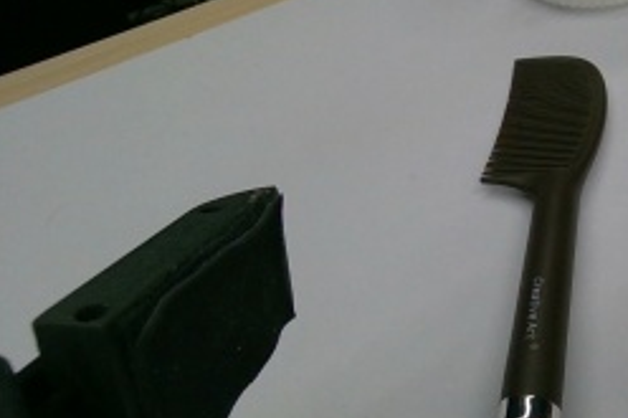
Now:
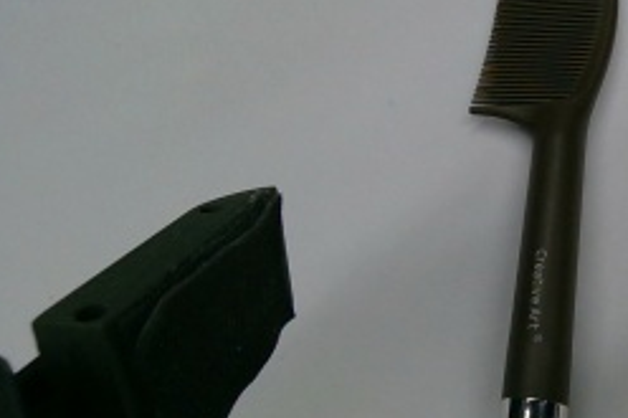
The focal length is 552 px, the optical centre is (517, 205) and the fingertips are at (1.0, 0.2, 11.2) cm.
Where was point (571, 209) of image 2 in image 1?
[566, 248]
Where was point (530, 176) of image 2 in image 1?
[530, 228]
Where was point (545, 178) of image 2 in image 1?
[544, 225]
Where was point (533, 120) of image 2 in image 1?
[533, 185]
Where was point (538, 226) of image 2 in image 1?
[536, 260]
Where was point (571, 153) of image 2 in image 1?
[566, 207]
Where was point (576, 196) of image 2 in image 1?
[570, 239]
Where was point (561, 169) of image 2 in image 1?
[558, 218]
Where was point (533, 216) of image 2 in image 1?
[532, 254]
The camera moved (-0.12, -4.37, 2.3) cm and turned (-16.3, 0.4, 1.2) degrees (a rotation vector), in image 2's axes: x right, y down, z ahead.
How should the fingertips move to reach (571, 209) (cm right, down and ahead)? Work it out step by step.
In image 1: (566, 248)
Lens distortion: small
Corrected for the turn = (566, 248) rotated by (16.3, -0.4, -1.2) degrees = (562, 88)
Parallax in y = 88 − 209 = -121 px
Pixels from centre = 88 − 205 = -117 px
Depth = (focal length × move down − pixels from centre × move ahead) ÷ parallax = (552 × (-4.37) − (-117) × 2.3) ÷ (-121) = (-2412.24 − (-269.1)) ÷ (-121) = -2143.14 ÷ (-121) = 17.7 cm
Right of the camera = (x − centre x) × depth ÷ focal length = (571 − 517) × 17.7 ÷ 552 = 1.7 cm
Down from the camera = (y − centre y) × depth ÷ focal length = (209 − 205) × 17.7 ÷ 552 = 0.1 cm
From the fingertips = (right, down, depth) − fingertips = (1.7, 0.1, 17.7) − (1.0, 0.2, 11.2) = (0.7, -0.1, 6.5) cm
Between the fingers? no
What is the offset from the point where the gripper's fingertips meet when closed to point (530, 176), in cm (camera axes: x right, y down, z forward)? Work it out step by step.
In image 1: (530, 228)
Lens distortion: small
Corrected for the turn = (530, 228) rotated by (16.3, -0.4, -1.2) degrees = (525, 68)
Parallax in y = 68 − 176 = -108 px
Pixels from centre = 68 − 205 = -137 px
Depth = (focal length × move down − pixels from centre × move ahead) ÷ parallax = (552 × (-4.37) − (-137) × 2.3) ÷ (-108) = (-2412.24 − (-315.1)) ÷ (-108) = -2097.14 ÷ (-108) = 19.4 cm
Right of the camera = (x − centre x) × depth ÷ focal length = (530 − 517) × 19.4 ÷ 552 = 0.5 cm
Down from the camera = (y − centre y) × depth ÷ focal length = (176 − 205) × 19.4 ÷ 552 = -1.0 cm
From the fingertips = (right, down, depth) − fingertips = (0.5, -1.0, 19.4) − (1.0, 0.2, 11.2) = (-0.5, -1.2, 8.2) cm
Between the fingers? no
